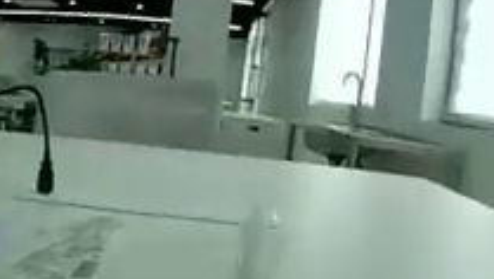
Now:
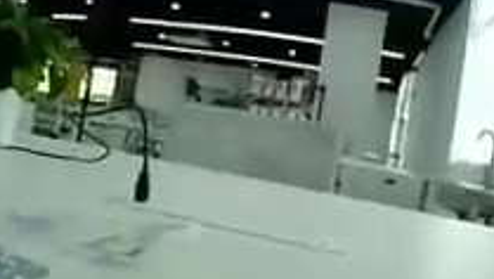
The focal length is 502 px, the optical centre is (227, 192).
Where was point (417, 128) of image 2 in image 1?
[270, 73]
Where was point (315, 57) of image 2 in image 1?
[165, 10]
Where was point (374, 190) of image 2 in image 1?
[240, 140]
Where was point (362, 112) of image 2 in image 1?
[216, 61]
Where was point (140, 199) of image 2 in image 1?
[44, 191]
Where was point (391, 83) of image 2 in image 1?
[241, 30]
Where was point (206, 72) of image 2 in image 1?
[54, 32]
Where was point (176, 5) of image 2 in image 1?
out of view
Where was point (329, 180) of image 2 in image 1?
[211, 138]
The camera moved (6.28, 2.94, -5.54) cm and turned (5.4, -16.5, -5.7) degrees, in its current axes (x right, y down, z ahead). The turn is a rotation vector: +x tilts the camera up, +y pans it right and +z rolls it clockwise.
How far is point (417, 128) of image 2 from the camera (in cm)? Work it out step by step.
Same point in image 1: (270, 73)
Lens distortion: too large to triangulate
Depth by eye ≈ 514.9 cm
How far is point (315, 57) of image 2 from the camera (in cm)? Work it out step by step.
Same point in image 1: (165, 10)
Lens distortion: too large to triangulate
Depth by eye ≈ 502.8 cm
